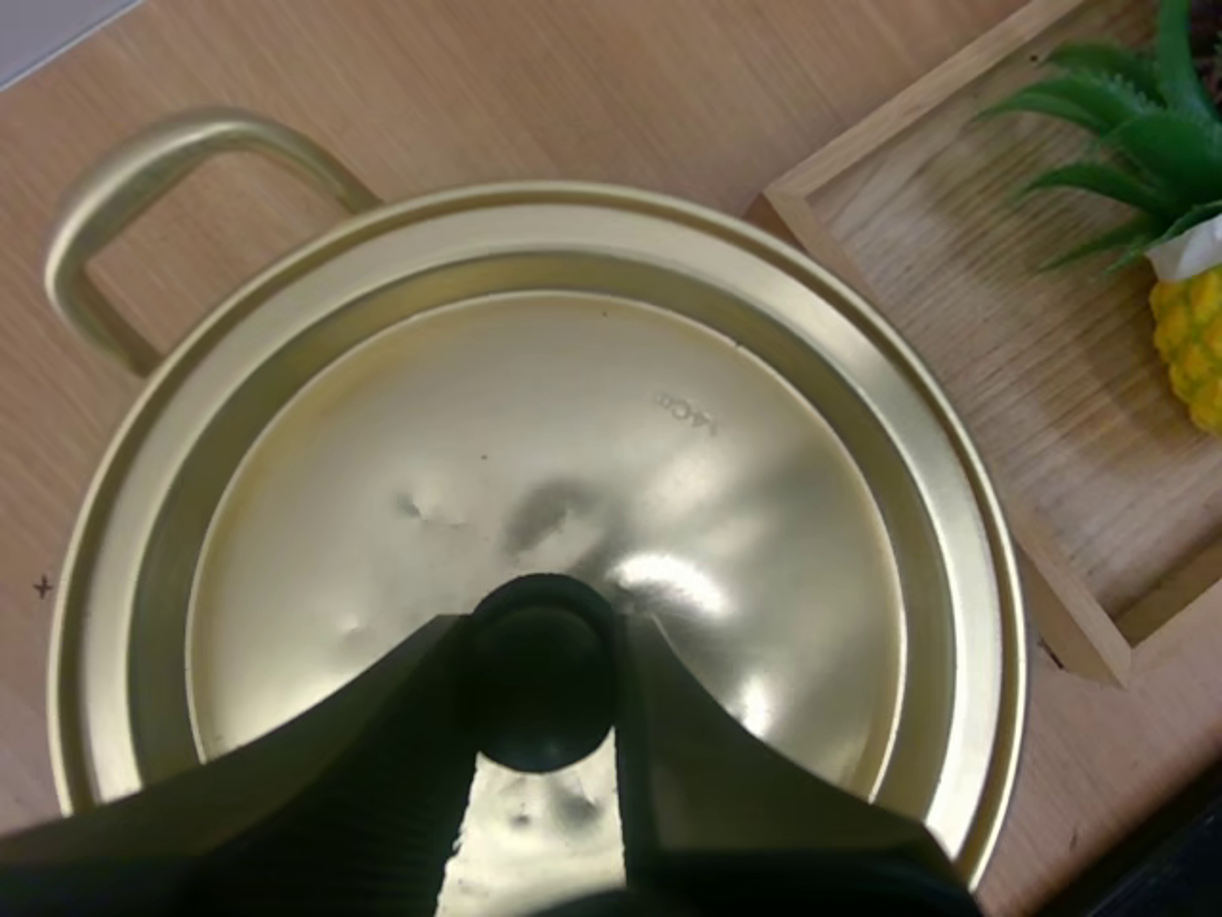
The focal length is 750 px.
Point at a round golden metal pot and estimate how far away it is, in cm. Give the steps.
Position in the image: (596, 383)
Edges: (106, 456), (1004, 528)
Apparent size = sqrt((1004 - 106)^2 + (528 - 456)^2) = 901 px
Real size: about 16.0 cm
Depth = focal length * real size / apparent size = 750 * 16.0 / 901 = 13.3 cm
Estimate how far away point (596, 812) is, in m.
0.130
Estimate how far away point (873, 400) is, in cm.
13.9
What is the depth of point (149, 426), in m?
0.129
